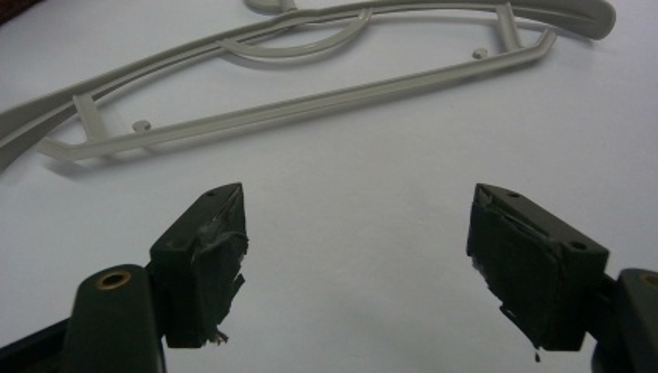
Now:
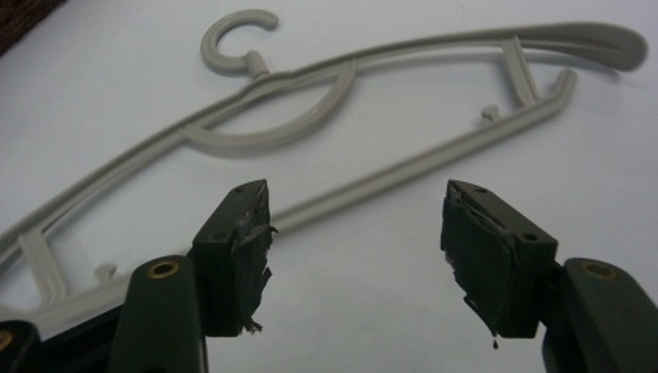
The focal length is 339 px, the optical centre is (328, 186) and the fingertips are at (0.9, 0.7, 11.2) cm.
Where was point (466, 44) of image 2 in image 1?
[465, 5]
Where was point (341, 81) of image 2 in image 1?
[358, 20]
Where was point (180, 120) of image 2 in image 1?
[220, 33]
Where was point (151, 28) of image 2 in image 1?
out of view
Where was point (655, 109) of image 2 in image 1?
[620, 69]
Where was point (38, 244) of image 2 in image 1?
[88, 105]
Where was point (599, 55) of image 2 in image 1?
[577, 23]
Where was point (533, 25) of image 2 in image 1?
out of view
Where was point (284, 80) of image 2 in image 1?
[311, 17]
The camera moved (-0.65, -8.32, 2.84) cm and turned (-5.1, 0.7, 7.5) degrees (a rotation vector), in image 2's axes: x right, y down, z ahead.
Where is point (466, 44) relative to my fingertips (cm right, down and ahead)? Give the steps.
Match in image 1: (465, 5)
Lens distortion: small
With the camera's turn undone = (465, 5) rotated by (5.1, -0.7, -7.5) degrees = (440, -52)
Parallax in y = -52 - 44 = -96 px
Pixels from centre = -52 - 186 = -238 px
Depth = (focal length · move down - pixels from centre · move ahead) / parallax = (339 · (-8.32) - (-238) · 2.84) / (-96) = (-2820.48 - (-675.92)) / (-96) = -2144.56 / (-96) = 22.3 cm
Right of the camera = (x - centre x) · depth / focal length = (466 - 328) · 22.3 / 339 = 9.1 cm
Down from the camera = (y - centre y) · depth / focal length = (44 - 186) · 22.3 / 339 = -9.3 cm
Offset = (right, down, depth) - fingertips = (9.1, -9.3, 22.3) - (0.9, 0.7, 11.2) = (8.2, -10.0, 11.1) cm
Is that point where the fingertips would close? no
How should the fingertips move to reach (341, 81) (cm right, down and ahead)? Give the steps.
Match in image 1: (358, 20)
Lens distortion: small
With the camera's turn undone = (358, 20) rotated by (5.1, -0.7, -7.5) degrees = (330, -21)
Parallax in y = -21 - 81 = -102 px
Pixels from centre = -21 - 186 = -207 px
Depth = (focal length · move down - pixels from centre · move ahead) / parallax = (339 · (-8.32) - (-207) · 2.84) / (-102) = (-2820.48 - (-587.88)) / (-102) = -2232.6 / (-102) = 21.9 cm
Right of the camera = (x - centre x) · depth / focal length = (341 - 328) · 21.9 / 339 = 0.8 cm
Down from the camera = (y - centre y) · depth / focal length = (81 - 186) · 21.9 / 339 = -6.8 cm
Offset = (right, down, depth) - fingertips = (0.8, -6.8, 21.9) - (0.9, 0.7, 11.2) = (-0.1, -7.5, 10.7) cm
Is that point where the fingertips would close? no
